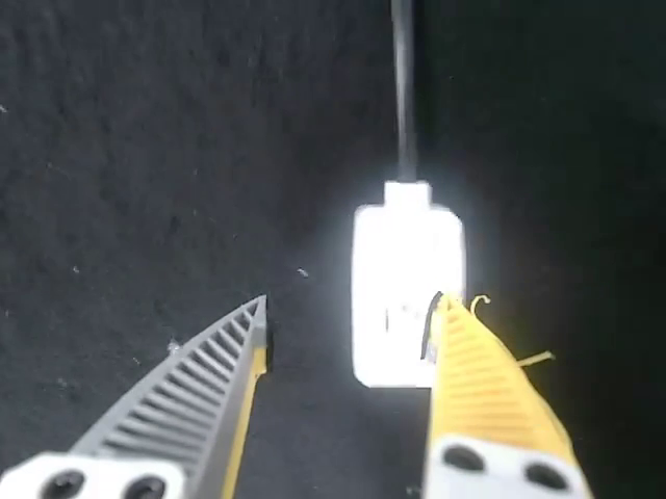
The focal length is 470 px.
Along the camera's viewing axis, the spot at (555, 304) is 15 cm out.
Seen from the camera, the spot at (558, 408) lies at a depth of 16 cm.
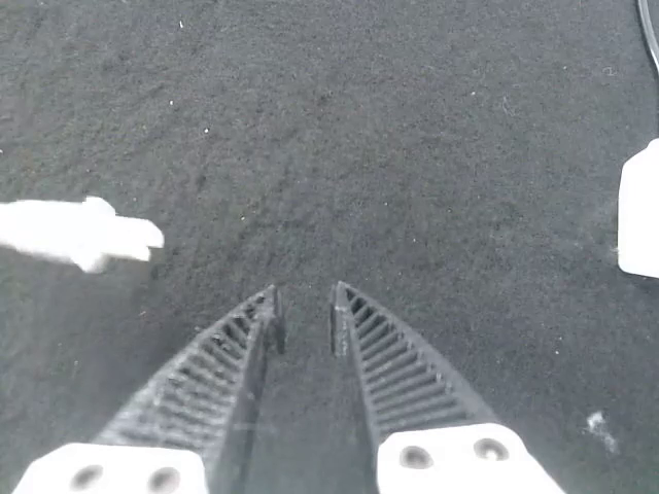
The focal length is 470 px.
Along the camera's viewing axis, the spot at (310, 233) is 19 cm out.
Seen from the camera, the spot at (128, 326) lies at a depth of 18 cm.
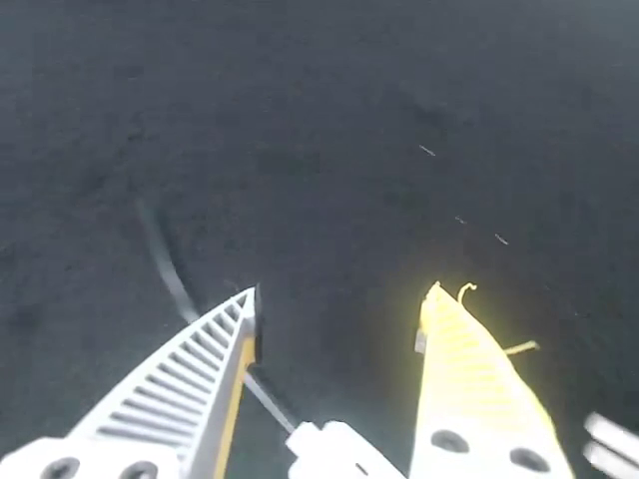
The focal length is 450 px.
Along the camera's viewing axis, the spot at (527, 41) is 32 cm out.
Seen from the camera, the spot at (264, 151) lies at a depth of 26 cm.
